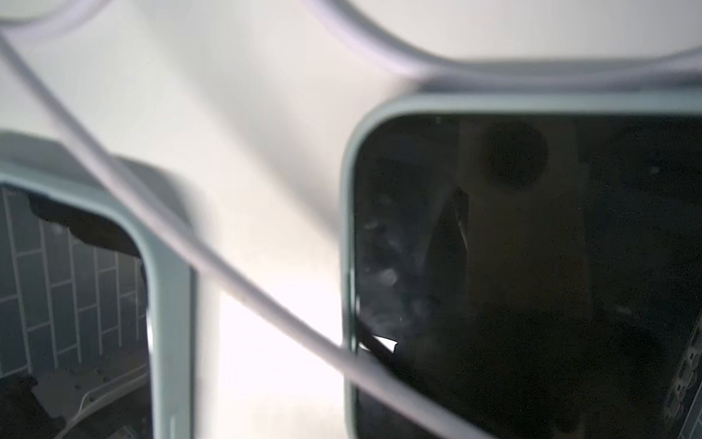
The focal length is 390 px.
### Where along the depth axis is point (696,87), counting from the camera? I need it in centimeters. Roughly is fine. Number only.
6

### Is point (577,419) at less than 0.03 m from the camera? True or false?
False

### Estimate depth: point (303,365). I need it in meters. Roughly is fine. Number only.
0.10

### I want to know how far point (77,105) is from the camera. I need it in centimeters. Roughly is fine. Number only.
11

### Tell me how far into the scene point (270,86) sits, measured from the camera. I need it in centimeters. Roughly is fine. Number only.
9

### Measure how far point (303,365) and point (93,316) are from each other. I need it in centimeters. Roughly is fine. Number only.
6

